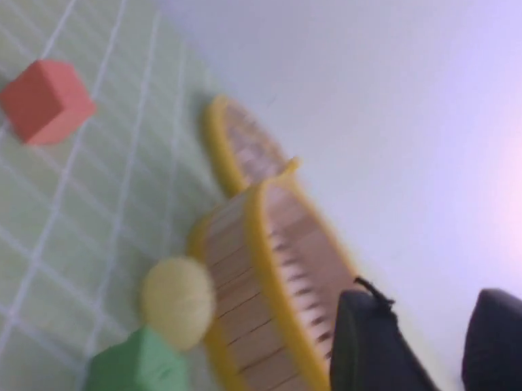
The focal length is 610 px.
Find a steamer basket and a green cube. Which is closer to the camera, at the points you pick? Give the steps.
Steamer basket: pixel (264, 243), depth ≈ 41.3 cm
Green cube: pixel (137, 373), depth ≈ 28.1 cm
Compare the depths: 28.1 < 41.3
Closer to the camera: green cube
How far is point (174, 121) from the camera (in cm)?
57.5
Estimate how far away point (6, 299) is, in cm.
28.2
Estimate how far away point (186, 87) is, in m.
0.66
